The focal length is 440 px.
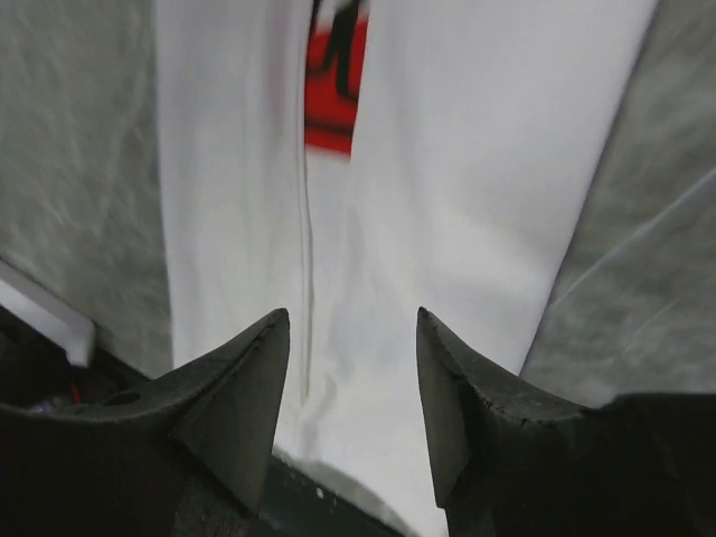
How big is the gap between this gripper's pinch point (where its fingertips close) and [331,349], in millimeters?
142

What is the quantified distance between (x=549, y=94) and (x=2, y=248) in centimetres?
49.8

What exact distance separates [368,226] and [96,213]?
0.237 m

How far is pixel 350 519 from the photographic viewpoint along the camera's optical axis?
1.087 ft

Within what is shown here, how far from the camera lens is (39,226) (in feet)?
1.259

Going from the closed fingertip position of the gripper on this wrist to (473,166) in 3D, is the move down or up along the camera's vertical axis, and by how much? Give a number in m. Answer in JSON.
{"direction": "up", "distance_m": 0.066}

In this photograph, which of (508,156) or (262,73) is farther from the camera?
(262,73)

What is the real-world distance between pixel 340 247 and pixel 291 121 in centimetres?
7.5

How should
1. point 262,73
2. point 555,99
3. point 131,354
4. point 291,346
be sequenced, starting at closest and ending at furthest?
point 555,99
point 262,73
point 291,346
point 131,354

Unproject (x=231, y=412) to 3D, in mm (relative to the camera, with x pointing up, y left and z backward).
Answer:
(-29, 27, -88)

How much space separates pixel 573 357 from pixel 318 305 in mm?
148

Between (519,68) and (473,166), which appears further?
(473,166)

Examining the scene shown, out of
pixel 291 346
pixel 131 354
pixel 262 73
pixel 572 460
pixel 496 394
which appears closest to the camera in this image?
pixel 572 460

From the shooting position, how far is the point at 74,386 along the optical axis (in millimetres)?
425

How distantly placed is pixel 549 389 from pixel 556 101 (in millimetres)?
143

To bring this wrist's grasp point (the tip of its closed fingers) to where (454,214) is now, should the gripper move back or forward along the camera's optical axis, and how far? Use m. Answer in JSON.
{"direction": "forward", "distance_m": 0.071}

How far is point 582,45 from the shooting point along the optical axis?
0.174 metres

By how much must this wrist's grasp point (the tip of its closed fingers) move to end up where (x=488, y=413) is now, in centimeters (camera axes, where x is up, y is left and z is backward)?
(-0.4, -2.4, 8.3)

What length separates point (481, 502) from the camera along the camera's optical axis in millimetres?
67

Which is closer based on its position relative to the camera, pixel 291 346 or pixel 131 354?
pixel 291 346

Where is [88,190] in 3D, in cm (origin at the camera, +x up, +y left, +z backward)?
(5.9, 21.6, -33.8)

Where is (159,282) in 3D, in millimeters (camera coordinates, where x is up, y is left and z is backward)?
(-13, 161, -339)

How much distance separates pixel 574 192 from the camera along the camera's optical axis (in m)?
0.194

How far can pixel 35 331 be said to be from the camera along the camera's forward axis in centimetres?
41.3

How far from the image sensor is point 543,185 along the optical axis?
0.199 m

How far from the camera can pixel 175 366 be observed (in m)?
0.367

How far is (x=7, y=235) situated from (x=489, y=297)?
447 millimetres
